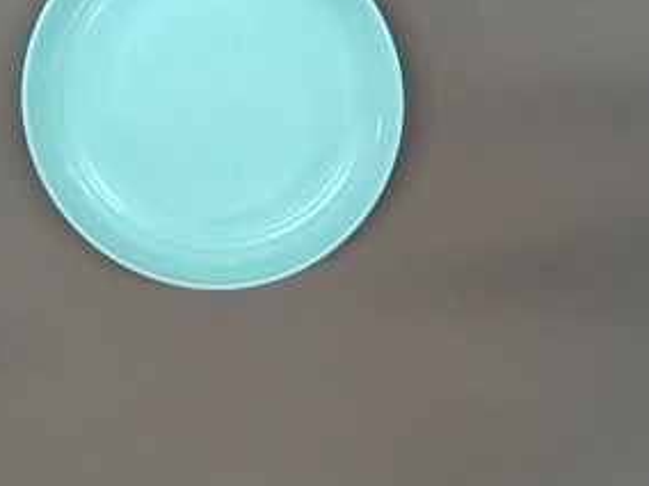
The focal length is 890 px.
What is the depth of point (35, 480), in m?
0.566
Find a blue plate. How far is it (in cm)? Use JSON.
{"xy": [215, 99], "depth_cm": 47.9}
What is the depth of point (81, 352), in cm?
53.5
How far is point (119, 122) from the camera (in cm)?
48.2
